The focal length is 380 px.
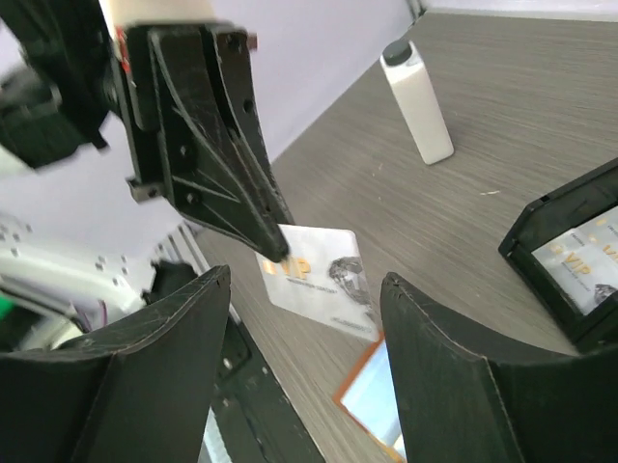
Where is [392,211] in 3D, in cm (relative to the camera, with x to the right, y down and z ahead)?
(12.0, -2.8, 55.5)

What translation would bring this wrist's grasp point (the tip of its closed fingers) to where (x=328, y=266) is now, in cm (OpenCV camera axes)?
(1.1, -0.1, 2.7)

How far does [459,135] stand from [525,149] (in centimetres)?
10.2

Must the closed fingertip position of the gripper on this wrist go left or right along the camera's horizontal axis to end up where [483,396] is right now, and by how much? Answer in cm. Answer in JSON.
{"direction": "right", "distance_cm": 3.1}

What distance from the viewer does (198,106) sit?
0.618ft

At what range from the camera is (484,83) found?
0.607 m

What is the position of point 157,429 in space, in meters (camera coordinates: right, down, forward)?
(-0.033, 0.042, 0.080)

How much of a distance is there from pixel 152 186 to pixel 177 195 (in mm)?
16

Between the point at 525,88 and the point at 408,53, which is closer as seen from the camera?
the point at 408,53

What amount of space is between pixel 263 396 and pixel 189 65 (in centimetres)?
42.9

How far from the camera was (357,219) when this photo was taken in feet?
1.906

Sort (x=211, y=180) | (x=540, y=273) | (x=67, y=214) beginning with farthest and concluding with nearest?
(x=67, y=214) → (x=540, y=273) → (x=211, y=180)

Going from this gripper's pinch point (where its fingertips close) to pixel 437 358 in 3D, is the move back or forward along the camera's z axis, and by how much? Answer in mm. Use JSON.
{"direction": "back", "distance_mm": 67}

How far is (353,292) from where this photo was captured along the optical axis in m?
0.169

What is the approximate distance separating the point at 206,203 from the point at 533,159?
1.449 feet

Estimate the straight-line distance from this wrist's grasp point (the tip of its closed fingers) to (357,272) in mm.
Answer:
27

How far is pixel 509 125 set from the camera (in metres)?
0.533

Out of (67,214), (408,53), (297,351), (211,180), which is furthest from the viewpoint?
(67,214)

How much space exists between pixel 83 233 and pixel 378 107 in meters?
0.628

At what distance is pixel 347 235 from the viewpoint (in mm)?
161

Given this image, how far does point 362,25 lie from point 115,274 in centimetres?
71.1

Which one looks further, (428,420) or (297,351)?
(297,351)

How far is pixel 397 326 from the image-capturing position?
0.119m

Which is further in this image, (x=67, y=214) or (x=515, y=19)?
(x=67, y=214)

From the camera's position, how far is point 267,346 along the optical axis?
0.534m

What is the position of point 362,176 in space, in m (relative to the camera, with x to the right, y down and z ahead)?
(0.087, -0.092, 0.630)

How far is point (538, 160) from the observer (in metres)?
0.480
